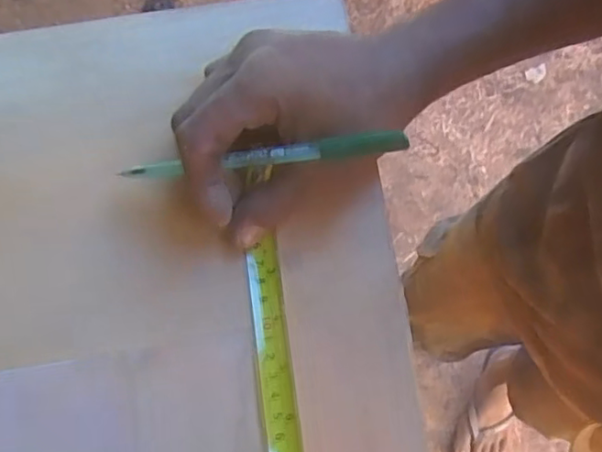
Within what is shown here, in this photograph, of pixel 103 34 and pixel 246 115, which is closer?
pixel 246 115

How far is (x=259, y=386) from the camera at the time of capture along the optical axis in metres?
0.30

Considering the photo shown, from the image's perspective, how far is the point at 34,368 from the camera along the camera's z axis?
31.3cm

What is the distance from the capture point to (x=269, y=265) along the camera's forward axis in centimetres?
32.0

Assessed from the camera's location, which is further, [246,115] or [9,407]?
[9,407]

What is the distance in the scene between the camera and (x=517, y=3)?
11.80 inches

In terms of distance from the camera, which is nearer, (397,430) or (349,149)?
(349,149)

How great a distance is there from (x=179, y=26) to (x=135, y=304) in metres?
0.17

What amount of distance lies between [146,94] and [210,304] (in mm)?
130

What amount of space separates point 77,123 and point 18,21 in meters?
1.54

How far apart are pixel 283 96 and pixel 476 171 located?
1.34 meters

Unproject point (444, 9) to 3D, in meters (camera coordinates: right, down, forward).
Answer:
(0.075, -0.112, 0.307)

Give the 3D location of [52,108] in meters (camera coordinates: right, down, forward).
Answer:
(-0.141, -0.067, 0.355)

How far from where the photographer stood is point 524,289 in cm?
51.0

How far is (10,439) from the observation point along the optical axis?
30.3cm

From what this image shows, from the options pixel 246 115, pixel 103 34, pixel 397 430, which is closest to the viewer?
pixel 246 115

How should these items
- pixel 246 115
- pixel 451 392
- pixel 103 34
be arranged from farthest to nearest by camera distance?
pixel 451 392, pixel 103 34, pixel 246 115

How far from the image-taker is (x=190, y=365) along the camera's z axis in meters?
0.31

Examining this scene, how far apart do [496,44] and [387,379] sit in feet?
0.60

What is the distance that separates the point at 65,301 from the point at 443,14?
0.25m

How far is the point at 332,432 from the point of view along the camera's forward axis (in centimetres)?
30.1

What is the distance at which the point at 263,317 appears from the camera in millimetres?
312

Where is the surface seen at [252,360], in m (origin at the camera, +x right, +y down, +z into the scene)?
(-0.024, 0.069, 0.307)
